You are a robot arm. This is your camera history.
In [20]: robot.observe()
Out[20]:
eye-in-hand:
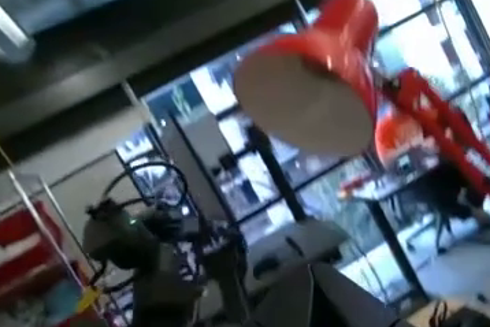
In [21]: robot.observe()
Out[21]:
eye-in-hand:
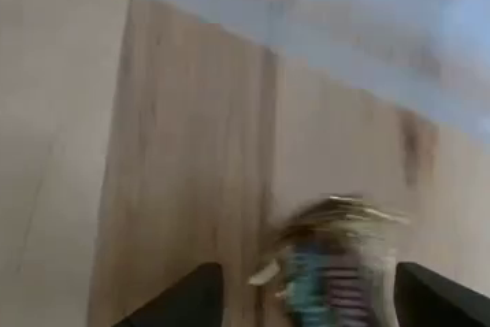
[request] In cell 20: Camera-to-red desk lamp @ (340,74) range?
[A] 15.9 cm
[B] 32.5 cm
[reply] [B] 32.5 cm
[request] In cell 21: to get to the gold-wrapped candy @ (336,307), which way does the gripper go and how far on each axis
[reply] Right: 0.4 cm, down: 0.3 cm, back: 0.7 cm.
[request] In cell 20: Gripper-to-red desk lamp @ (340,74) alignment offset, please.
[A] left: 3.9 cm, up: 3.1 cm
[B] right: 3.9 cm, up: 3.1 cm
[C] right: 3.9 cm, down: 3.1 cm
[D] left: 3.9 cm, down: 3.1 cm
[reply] [B] right: 3.9 cm, up: 3.1 cm
